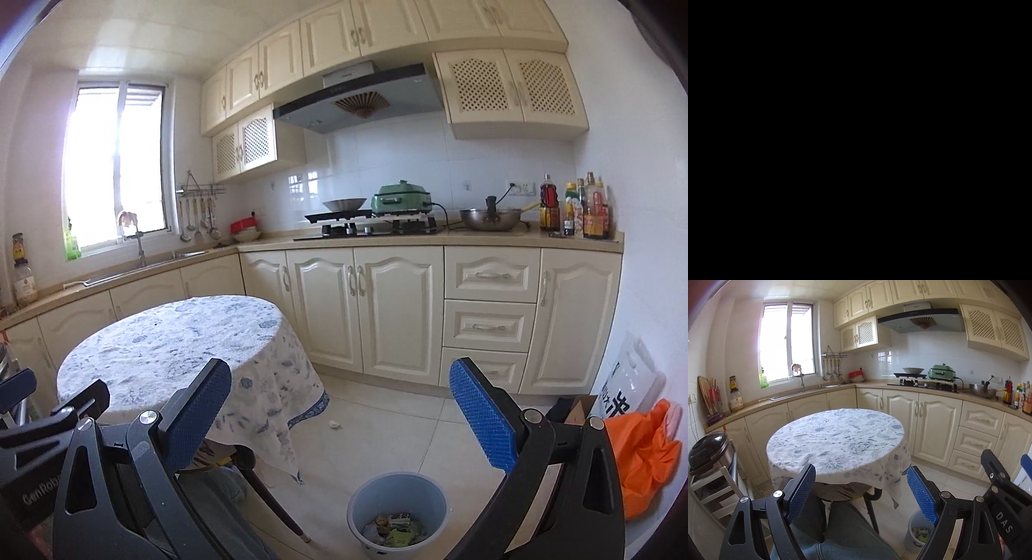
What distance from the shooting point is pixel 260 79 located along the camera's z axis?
1338 mm

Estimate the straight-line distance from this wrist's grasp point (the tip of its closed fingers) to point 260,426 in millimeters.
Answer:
305

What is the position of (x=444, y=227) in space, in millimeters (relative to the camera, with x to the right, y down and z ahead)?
(547, -279, 1258)

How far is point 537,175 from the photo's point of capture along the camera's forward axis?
40.96 inches

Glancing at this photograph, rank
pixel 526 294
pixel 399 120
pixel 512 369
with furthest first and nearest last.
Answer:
pixel 399 120 → pixel 512 369 → pixel 526 294

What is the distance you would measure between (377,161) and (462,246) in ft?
2.92

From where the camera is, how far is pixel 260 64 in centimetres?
130.5

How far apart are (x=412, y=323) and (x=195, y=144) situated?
6.769 ft

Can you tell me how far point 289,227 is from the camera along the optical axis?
2013 mm

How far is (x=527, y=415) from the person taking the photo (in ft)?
0.22

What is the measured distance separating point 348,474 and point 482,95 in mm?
1685

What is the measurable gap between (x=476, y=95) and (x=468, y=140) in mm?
344

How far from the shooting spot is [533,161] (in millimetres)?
1034

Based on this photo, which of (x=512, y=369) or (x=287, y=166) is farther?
(x=287, y=166)

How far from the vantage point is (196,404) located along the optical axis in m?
0.08

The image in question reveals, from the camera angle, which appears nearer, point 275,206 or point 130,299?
point 130,299

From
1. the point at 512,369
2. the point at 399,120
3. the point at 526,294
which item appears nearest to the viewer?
the point at 526,294

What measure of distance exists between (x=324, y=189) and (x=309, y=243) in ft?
2.21

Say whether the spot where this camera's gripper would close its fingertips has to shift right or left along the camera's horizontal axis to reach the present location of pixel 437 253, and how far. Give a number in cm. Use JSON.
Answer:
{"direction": "right", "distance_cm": 38.8}

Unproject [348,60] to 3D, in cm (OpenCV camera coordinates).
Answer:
(5.7, -117.5, 104.0)

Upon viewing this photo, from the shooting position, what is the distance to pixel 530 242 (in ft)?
2.55

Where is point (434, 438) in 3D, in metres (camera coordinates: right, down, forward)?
(0.397, 0.638, 0.901)

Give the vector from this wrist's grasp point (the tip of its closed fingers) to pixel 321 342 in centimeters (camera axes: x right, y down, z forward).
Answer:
(-8.9, 28.3, 128.6)

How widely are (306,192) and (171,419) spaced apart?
192.7 cm

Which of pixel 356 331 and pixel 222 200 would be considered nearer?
pixel 356 331

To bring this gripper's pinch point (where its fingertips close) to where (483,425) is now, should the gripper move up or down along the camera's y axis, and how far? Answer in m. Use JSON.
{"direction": "down", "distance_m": 0.018}

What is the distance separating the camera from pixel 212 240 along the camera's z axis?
1969 millimetres
